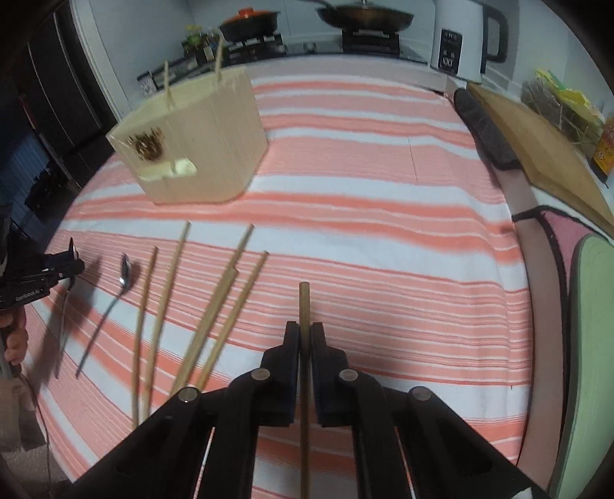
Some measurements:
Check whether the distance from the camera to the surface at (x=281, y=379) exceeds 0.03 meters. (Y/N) Y.
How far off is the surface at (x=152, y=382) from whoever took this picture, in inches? About 6.1 inches.
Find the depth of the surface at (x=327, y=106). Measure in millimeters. About 342 millimeters.
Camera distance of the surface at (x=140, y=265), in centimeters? About 22.1 centimeters.
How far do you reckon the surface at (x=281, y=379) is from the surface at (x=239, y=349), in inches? About 4.1 inches.
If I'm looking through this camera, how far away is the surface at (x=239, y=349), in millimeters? About 166 millimeters.
